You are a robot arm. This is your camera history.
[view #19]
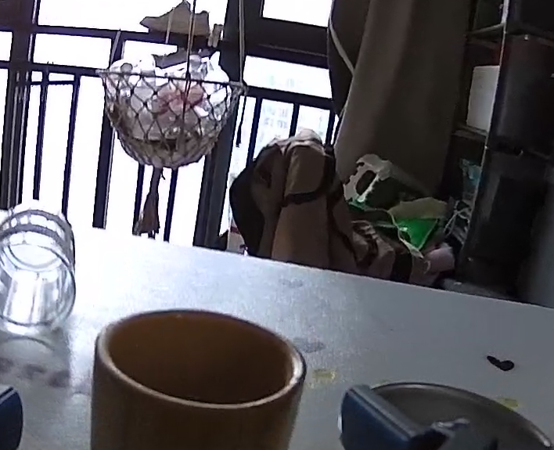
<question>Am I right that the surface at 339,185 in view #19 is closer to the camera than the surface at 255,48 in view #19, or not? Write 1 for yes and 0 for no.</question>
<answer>1</answer>
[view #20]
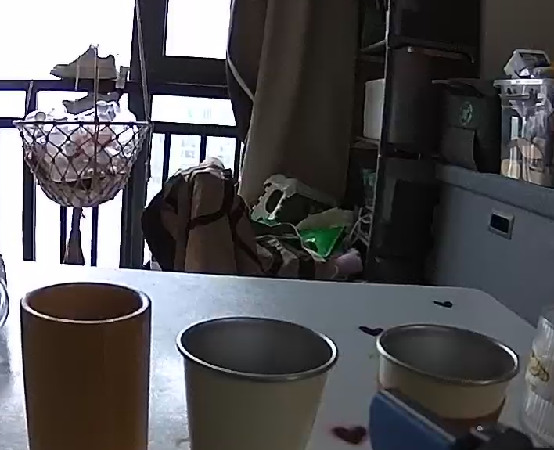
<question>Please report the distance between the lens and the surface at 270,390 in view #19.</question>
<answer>19 cm</answer>
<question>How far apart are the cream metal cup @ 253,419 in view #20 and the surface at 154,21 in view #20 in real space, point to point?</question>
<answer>205 cm</answer>
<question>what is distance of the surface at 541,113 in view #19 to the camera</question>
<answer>130 cm</answer>
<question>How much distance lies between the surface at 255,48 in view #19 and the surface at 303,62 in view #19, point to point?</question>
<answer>17 cm</answer>
